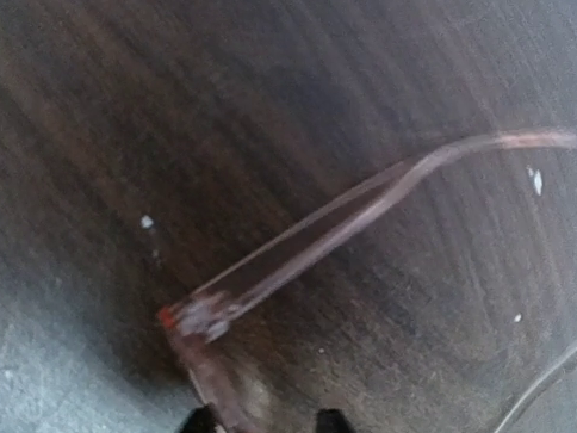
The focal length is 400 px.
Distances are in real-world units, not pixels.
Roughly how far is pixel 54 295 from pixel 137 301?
2.2 cm

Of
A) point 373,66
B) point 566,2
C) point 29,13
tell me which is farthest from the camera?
point 566,2

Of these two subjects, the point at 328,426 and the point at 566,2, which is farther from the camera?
the point at 566,2

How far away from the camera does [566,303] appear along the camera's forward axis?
0.157 metres

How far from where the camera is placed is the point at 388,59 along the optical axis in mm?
112

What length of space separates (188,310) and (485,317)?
108mm

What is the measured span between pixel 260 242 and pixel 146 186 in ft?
0.107

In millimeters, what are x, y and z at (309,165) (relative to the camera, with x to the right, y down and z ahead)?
(6, -14, 107)

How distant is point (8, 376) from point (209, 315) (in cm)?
6.0

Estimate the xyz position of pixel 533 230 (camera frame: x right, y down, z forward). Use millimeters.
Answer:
(99, 5, 141)

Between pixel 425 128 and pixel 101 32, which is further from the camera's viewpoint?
pixel 425 128

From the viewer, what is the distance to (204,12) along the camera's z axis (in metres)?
0.093

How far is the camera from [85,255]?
3.54 inches

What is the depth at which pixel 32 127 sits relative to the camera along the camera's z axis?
0.082 meters

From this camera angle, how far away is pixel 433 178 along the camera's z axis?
0.397 feet

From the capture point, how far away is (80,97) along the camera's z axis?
0.281 ft

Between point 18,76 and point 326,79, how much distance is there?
8.1cm

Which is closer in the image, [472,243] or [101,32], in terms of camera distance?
[101,32]

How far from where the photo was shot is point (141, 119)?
3.59 inches

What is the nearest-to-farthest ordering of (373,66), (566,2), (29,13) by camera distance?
(29,13)
(373,66)
(566,2)

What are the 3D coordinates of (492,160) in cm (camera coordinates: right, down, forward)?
(7.3, -2.0, 13.0)

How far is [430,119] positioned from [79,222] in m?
0.105

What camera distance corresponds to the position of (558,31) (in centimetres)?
14.0
